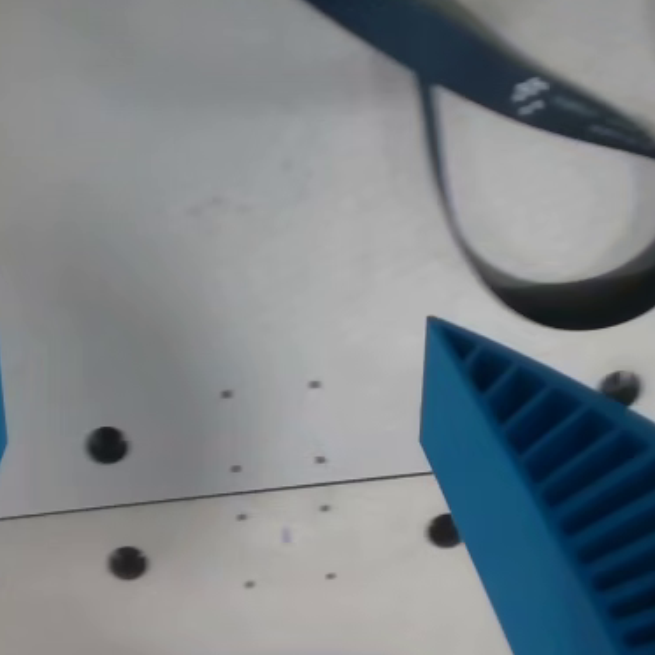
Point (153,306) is 0 inches above the tabletop.
